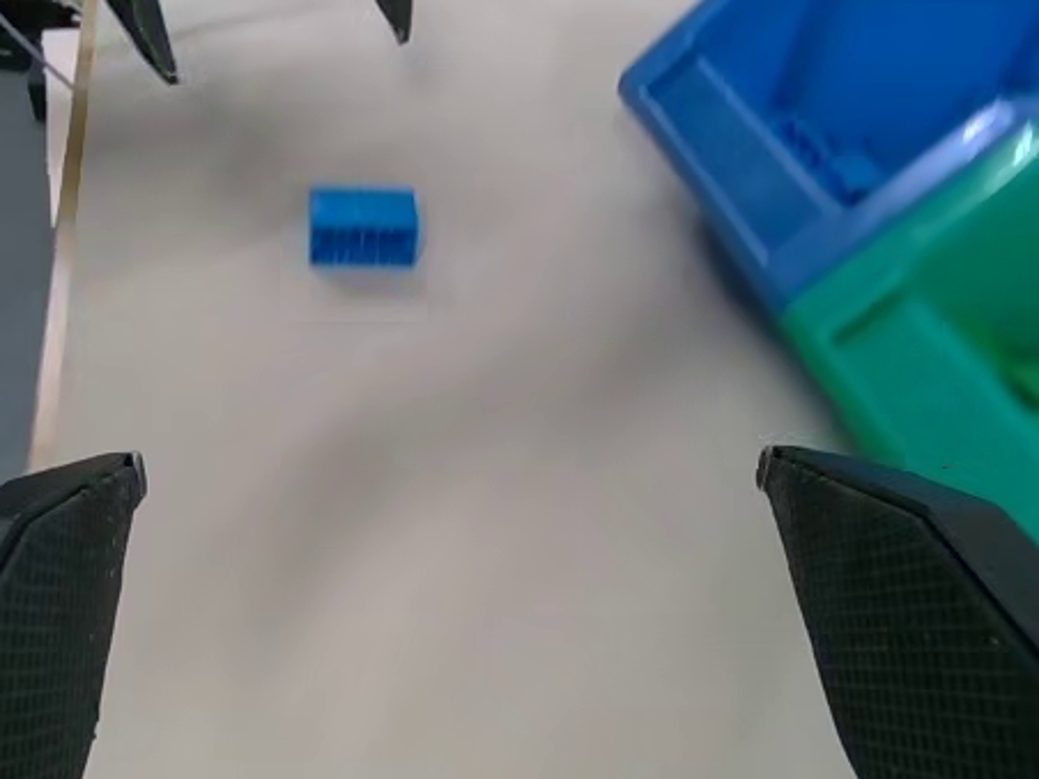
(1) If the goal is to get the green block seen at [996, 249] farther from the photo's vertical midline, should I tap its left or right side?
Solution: left
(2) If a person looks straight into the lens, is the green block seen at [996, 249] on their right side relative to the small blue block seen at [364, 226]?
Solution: no
